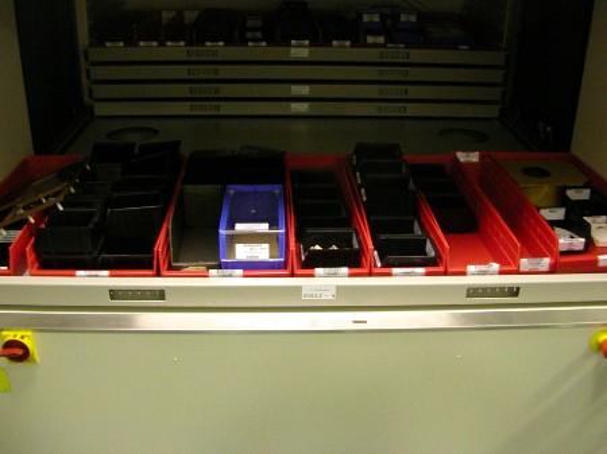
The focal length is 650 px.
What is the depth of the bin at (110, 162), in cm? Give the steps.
Edges: (90, 155), (135, 155)
Physical size: about 12.3 cm
Size in the image = 135 - 90 = 45 px
Distance from the camera = focal length * physical size / size in the image = 650 * 12.3 / 45 = 177.7 cm
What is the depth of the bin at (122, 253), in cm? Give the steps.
Edges: (98, 255), (153, 255)
Physical size: about 12.3 cm
Size in the image = 153 - 98 = 55 px
Distance from the camera = focal length * physical size / size in the image = 650 * 12.3 / 55 = 145.4 cm
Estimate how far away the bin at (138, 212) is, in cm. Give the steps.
Edges: (105, 214), (164, 214)
Physical size: about 13.6 cm
Size in the image = 164 - 105 = 59 px
Distance from the camera = focal length * physical size / size in the image = 650 * 13.6 / 59 = 149.8 cm
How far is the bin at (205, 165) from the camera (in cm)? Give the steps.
Edges: (184, 167), (231, 167)
Physical size: about 13.0 cm
Size in the image = 231 - 184 = 47 px
Distance from the camera = focal length * physical size / size in the image = 650 * 13.0 / 47 = 179.8 cm
